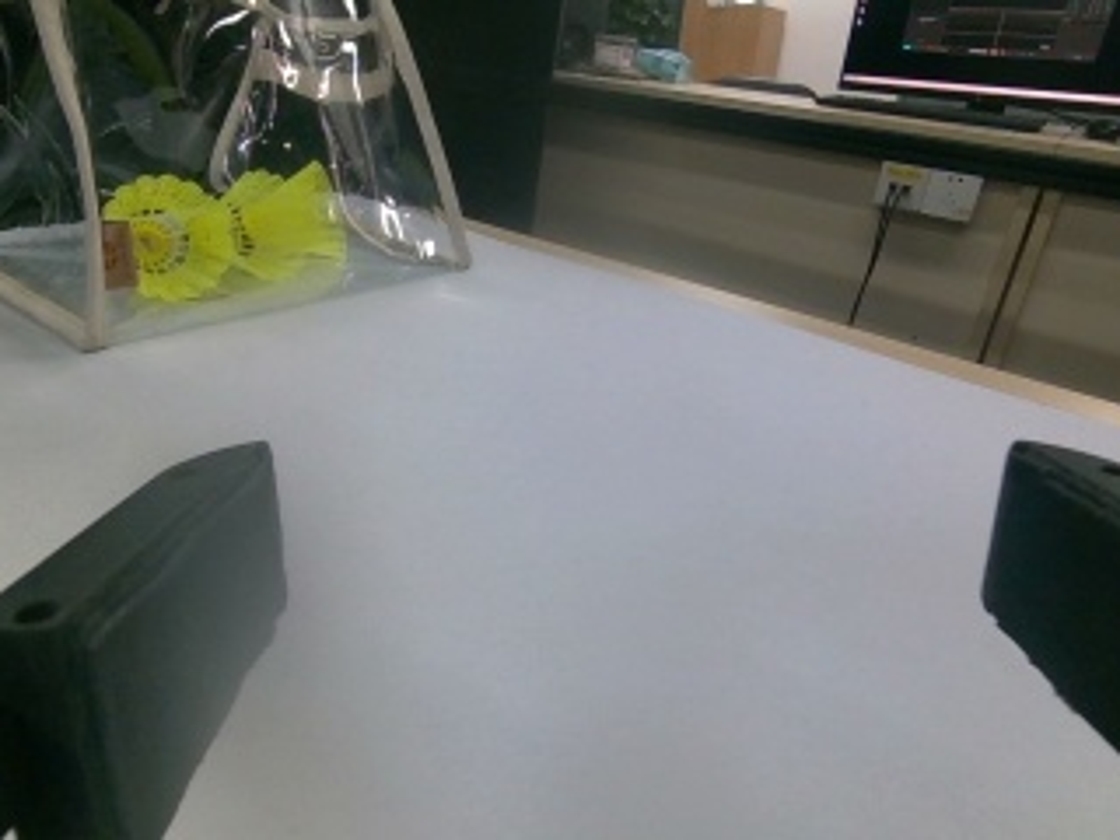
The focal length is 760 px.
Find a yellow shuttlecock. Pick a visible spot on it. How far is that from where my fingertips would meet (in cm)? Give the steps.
Where the fingertips would meet: at (625, 463), depth: about 11.2 cm
Yellow shuttlecock: at (166, 208), depth: about 37.2 cm
Ahead = object depth - fingertip depth = 37.2 - 11.2 = 26.0 cm
Right of the fingertips: about -20.5 cm
Down from the fingertips: about -11.0 cm
Distance = sqrt(ahead^2 + right^2 + down^2) = sqrt(26.0^2 + (-20.5)^2 + (-11.0)^2) = 34.9 cm
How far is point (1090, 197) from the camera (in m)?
1.196
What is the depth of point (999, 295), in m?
1.311
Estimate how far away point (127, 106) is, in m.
0.352
